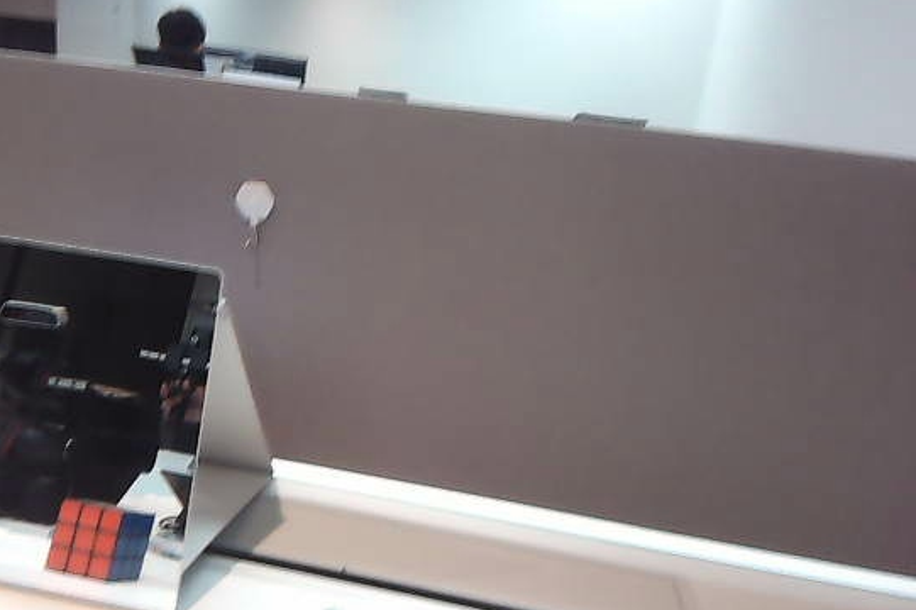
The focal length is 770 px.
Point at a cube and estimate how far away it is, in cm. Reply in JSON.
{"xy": [100, 539], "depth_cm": 51.0}
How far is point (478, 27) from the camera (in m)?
3.83
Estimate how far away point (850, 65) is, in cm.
292.8
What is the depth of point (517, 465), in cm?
65.6
